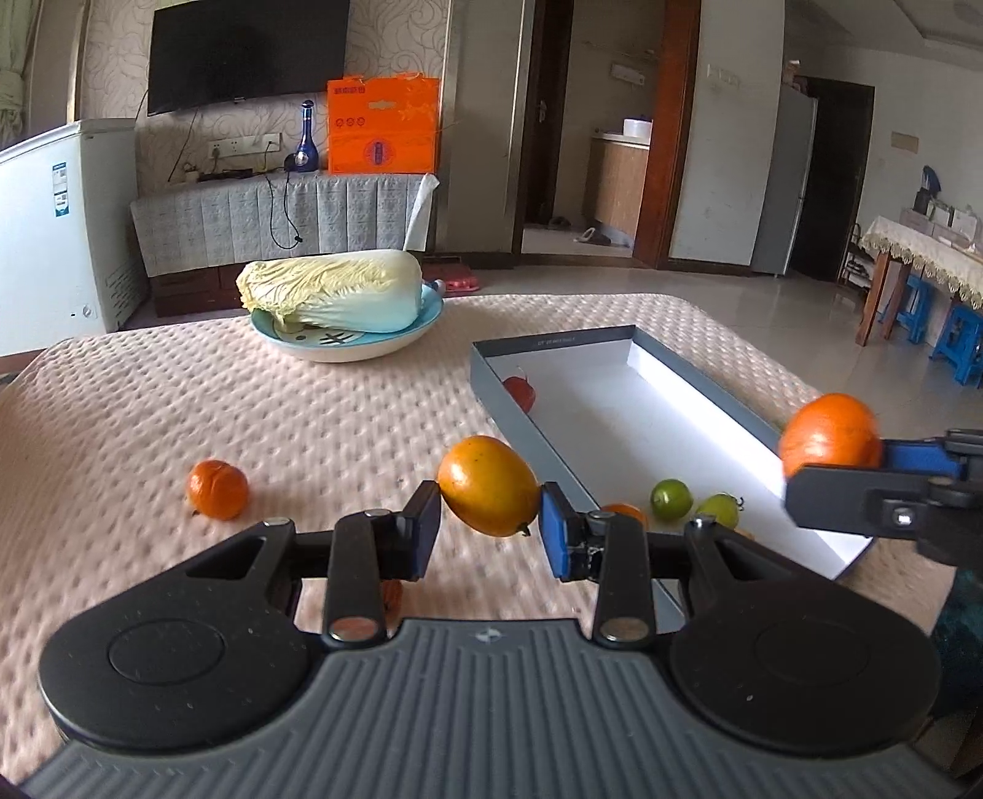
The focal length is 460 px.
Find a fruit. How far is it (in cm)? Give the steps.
Position in the image: (486, 484)
Endpoints: (450, 449), (527, 526)
Apparent size = sqrt((527 - 450)^2 + (526 - 449)^2) = 109 px
Physical size: about 3.6 cm
Depth = focal length * physical size / apparent size = 460 * 3.6 / 109 = 15.2 cm
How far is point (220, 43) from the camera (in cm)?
128.9
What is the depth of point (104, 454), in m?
0.27
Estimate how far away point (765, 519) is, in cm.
27.2
